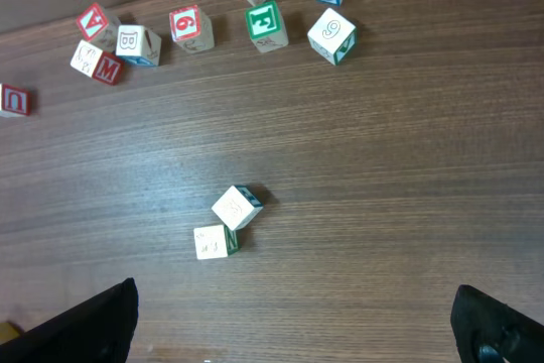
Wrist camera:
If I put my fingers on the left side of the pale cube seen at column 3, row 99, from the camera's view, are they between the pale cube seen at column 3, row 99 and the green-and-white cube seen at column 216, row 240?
No
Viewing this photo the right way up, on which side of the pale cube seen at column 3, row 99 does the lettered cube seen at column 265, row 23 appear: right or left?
Right
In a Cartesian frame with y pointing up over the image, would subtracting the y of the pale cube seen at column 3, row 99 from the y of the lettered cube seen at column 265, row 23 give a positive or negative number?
Positive
